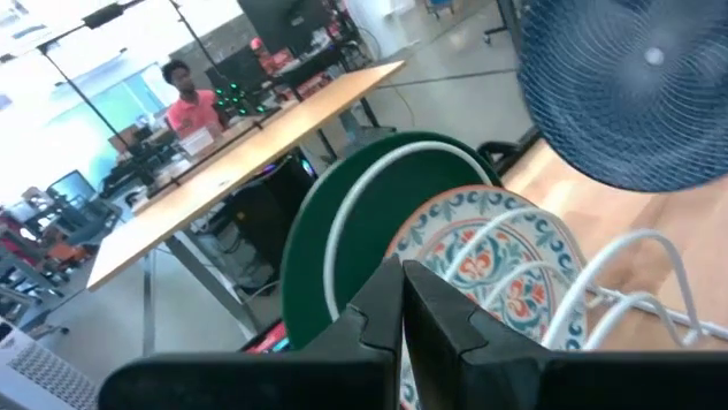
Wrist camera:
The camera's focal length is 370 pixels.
For this image, determine the depth of the surface at (350, 28).
1. 4.2 m
2. 6.6 m
3. 2.7 m
3
Range to the surface at (191, 211)?
1. 2.5 m
2. 1.6 m
2
distance camera the surface at (135, 334)
1. 2.7 m
2. 1.6 m
1
Depth-wise, how much farther is the surface at (396, 35) than the surface at (300, 70)?
1. 7.5 m
2. 1.7 m
3. 3.6 m
2
I'd like to know the distance between the surface at (322, 118) and the surface at (300, 70).
1. 1.1 m
2. 2.2 m
3. 1.6 m
1
please estimate depth for the surface at (465, 185)
1. 1.1 m
2. 0.6 m
3. 0.3 m
3
What depth would a depth sensor at the camera report for the surface at (322, 118)?
1. 2.7 m
2. 1.9 m
2
Measure the surface at (350, 28) to the surface at (135, 334), straight line.
1. 1.9 m
2. 2.7 m
2
